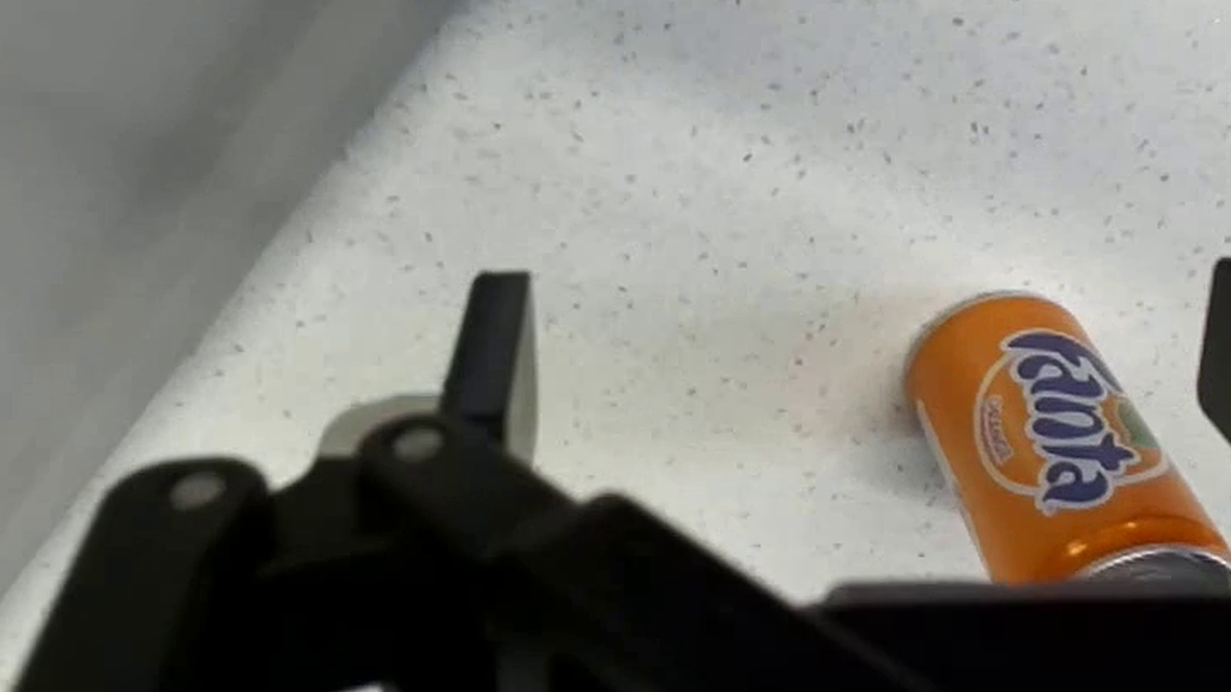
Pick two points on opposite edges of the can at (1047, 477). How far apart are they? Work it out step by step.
True size ~ 5.4 cm
Edges: (969, 529), (1140, 417)
Apparent size = sqrt((1140 - 969)**2 + (529 - 417)**2) = 204 px
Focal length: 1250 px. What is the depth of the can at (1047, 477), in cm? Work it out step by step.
Distance = focal length * true size / apparent size = 1250 * 5.4 / 204 = 33.1 cm
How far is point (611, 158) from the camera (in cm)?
34.2
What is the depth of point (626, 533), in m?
0.095
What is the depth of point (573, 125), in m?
0.336
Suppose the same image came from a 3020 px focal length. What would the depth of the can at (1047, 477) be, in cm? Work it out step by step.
Distance = focal length * true size / apparent size = 3020 * 5.4 / 204 = 79.9 cm
